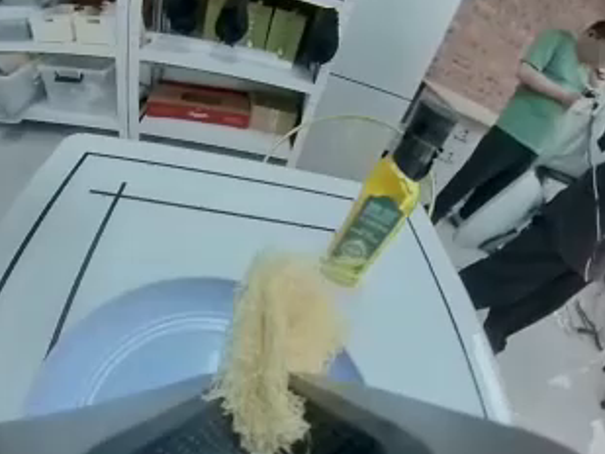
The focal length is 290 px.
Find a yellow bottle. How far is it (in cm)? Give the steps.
Position in the image: (392, 186)
Opposite edges: (364, 182), (411, 210)
Apparent size = sqrt((411 - 364)^2 + (210 - 182)^2) = 55 px
Real size ≈ 4.8 cm
Depth = focal length * real size / apparent size = 290 * 4.8 / 55 = 25.3 cm
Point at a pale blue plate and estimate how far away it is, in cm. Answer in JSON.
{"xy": [157, 335], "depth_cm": 23.1}
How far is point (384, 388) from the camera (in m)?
0.25
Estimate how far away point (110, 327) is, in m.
0.21
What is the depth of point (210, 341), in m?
0.24
